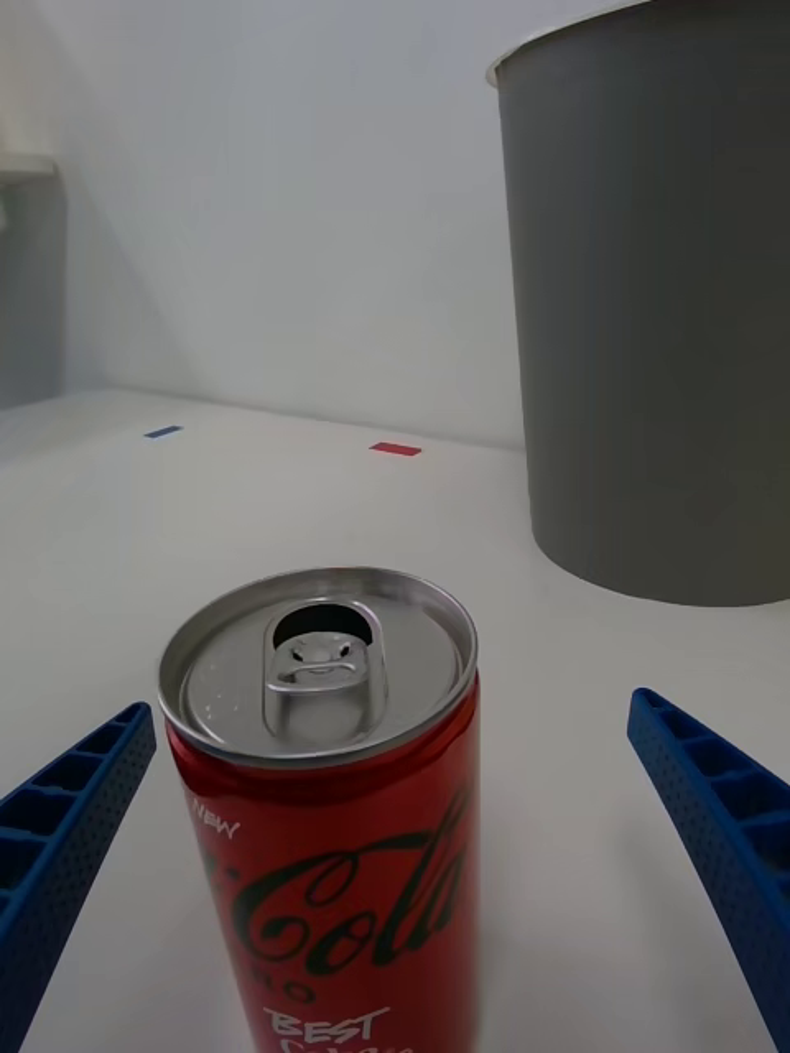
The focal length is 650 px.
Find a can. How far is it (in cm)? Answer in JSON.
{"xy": [329, 807], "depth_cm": 8.7}
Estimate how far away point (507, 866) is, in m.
0.180
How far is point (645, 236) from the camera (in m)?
0.233
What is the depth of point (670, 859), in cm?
17.8
